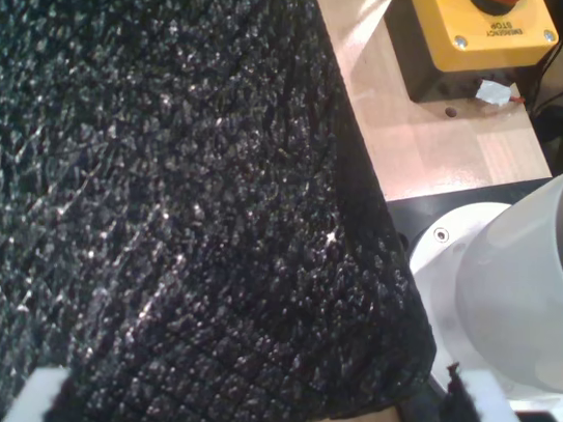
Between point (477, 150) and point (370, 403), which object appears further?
point (477, 150)

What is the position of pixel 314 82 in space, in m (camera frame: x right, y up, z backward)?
(0.015, 0.057, -0.279)

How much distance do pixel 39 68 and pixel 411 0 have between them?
21.8cm

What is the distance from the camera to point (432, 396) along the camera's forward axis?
1.043ft

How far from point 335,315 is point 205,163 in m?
0.08

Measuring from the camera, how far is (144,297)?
218mm

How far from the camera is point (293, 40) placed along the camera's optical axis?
0.937 ft

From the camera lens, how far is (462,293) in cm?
30.4

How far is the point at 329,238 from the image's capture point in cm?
24.3

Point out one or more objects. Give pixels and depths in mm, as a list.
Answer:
- yellow emergency-stop box (479, 18): 348 mm
- wooden table (432, 148): 379 mm
- black padded mat (142, 180): 235 mm

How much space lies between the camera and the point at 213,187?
0.24 metres

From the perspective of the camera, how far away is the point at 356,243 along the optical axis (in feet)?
0.81

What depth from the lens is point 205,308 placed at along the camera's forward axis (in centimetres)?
22.1

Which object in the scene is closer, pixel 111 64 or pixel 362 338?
pixel 362 338

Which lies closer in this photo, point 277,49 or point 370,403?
point 370,403

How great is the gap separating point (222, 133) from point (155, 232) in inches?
2.00

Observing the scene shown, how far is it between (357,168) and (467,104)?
0.543 ft

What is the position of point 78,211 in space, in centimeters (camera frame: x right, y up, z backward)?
(-7.2, 0.0, -22.5)
